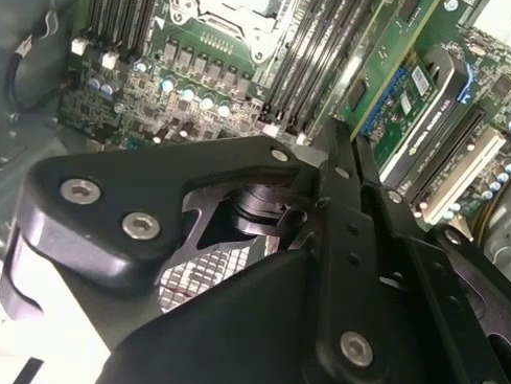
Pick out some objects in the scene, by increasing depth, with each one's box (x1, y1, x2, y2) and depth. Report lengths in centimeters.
1. black cable: [3, 10, 59, 113]; 24.8 cm
2. black memory slot: [404, 105, 485, 206]; 28.4 cm

